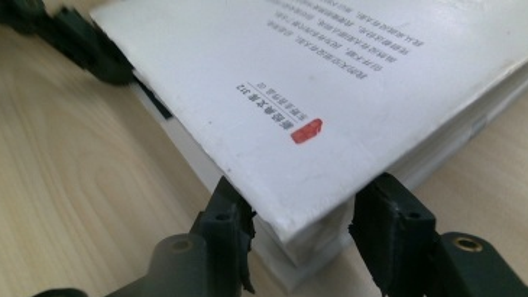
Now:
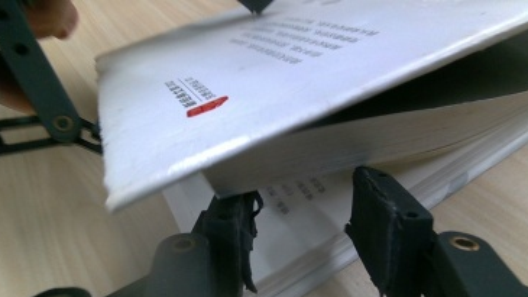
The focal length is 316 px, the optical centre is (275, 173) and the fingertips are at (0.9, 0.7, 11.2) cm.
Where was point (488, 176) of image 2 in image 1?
[498, 120]
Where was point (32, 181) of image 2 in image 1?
[28, 134]
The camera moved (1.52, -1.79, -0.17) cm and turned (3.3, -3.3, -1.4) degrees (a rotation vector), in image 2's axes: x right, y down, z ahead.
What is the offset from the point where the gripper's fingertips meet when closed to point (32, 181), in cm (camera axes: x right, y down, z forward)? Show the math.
In image 1: (28, 134)
Lens distortion: small
Corrected for the turn = (28, 134) rotated by (-3.3, 3.3, 1.4) degrees = (58, 148)
Parallax in y = 148 - 181 = -33 px
Pixels from centre = 148 - 173 = -25 px
Depth = (focal length * move down - pixels from centre * move ahead) / parallax = (316 * (-1.79) - (-25) * (-0.17)) / (-33) = (-565.64 - 4.25) / (-33) = -569.89 / (-33) = 17.3 cm
Right of the camera ≈ -13.5 cm
Down from the camera ≈ 0.5 cm
From the fingertips = (right, down, depth) - fingertips = (-13.5, 0.5, 17.3) - (0.9, 0.7, 11.2) = (-14.4, -0.2, 6.1) cm
Between the fingers? no
